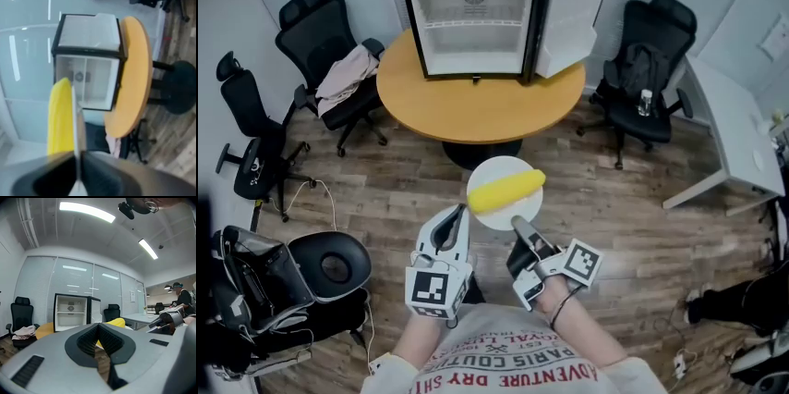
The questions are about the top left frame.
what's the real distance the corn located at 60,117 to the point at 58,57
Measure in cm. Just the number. 63.0
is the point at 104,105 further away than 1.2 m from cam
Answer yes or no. No
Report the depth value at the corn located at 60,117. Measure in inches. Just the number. 4.8
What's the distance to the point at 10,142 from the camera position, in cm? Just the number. 189.1
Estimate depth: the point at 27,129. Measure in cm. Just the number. 174.1
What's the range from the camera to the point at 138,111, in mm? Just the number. 491
